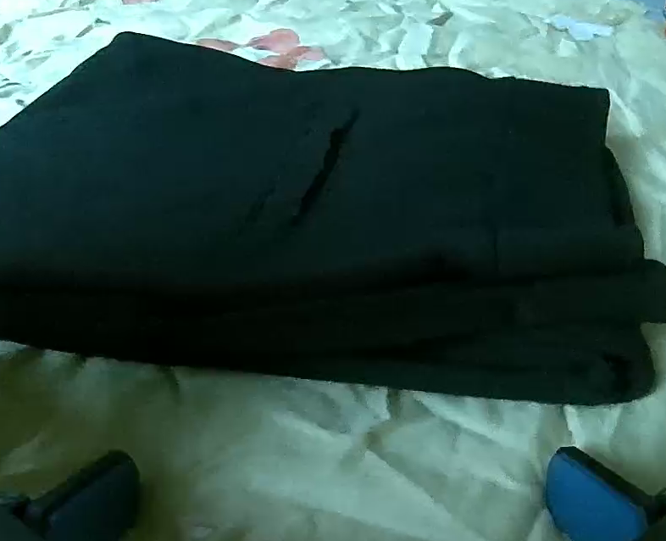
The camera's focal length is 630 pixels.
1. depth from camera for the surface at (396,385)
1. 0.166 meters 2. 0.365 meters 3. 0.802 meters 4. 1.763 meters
1. 0.166 meters
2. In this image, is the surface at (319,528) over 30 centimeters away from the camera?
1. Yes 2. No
2. No
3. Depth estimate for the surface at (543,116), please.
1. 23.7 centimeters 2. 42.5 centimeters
1. 23.7 centimeters
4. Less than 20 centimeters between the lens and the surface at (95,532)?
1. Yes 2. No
1. Yes
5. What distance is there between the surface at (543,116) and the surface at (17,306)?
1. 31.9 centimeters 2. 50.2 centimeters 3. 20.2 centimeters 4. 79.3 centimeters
3. 20.2 centimeters
